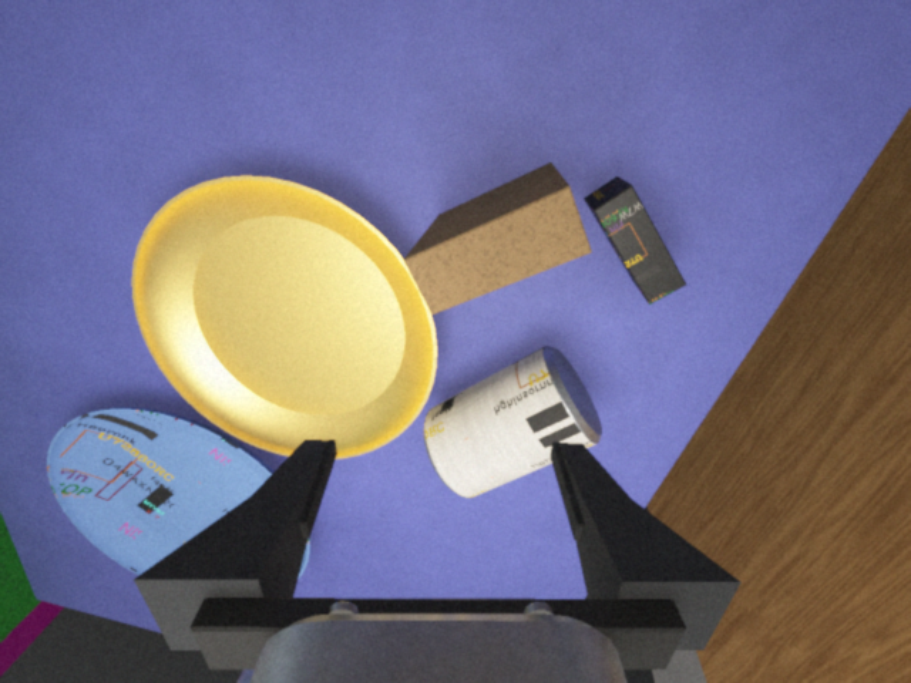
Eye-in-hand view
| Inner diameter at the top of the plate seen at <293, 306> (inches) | 8.8in |
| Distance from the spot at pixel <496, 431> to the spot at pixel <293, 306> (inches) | 7.0in |
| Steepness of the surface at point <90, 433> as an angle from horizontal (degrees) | 27 degrees |
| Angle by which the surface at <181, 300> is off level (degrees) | 32 degrees |
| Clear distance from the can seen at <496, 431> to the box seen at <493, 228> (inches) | 3.0in |
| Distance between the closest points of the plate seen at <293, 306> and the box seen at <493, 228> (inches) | 1.0in |
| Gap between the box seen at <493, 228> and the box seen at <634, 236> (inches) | 0.4in |
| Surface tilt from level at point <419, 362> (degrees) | 38 degrees |
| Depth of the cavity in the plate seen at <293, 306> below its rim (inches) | 1.0in |
